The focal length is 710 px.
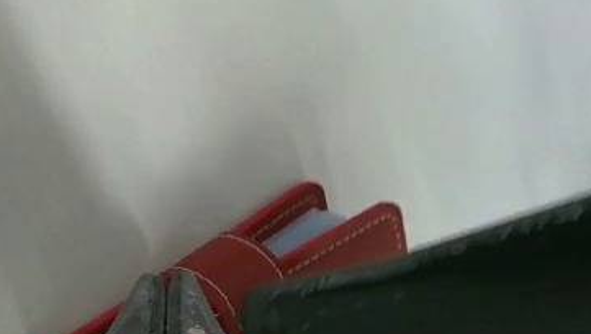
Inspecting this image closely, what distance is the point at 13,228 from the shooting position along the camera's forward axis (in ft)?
0.465

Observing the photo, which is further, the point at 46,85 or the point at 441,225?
the point at 441,225

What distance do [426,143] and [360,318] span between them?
0.141m

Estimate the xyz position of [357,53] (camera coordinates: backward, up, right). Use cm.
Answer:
(-22.7, 3.5, 1.8)

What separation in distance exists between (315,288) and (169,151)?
0.203 feet

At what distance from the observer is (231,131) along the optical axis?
188mm

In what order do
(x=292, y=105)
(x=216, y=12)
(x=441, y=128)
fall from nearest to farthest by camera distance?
(x=216, y=12) → (x=292, y=105) → (x=441, y=128)

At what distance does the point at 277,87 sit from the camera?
20.0 centimetres

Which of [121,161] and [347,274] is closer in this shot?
[347,274]

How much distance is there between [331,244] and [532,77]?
0.169 m

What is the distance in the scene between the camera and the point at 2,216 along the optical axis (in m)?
0.140

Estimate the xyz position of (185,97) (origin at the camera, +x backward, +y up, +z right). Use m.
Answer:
(-0.176, 0.017, -0.028)

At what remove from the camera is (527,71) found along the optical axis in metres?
0.308

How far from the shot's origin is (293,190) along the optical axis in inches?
7.87

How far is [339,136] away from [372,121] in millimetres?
17

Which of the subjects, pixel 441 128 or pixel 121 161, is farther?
pixel 441 128

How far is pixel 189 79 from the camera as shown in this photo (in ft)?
0.580

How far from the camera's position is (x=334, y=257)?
0.582ft

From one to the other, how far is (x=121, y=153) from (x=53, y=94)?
2.2 centimetres

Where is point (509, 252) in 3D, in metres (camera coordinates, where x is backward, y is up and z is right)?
(-0.114, -0.013, 0.032)

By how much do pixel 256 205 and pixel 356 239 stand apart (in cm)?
3.0

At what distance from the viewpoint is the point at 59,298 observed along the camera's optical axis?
15.0 centimetres

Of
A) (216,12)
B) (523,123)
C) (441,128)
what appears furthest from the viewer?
(523,123)
